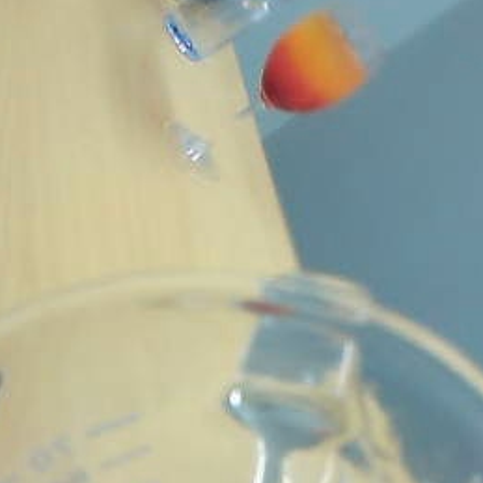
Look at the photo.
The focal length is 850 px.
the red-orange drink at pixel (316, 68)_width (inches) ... 4
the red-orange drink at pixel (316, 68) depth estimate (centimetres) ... 72
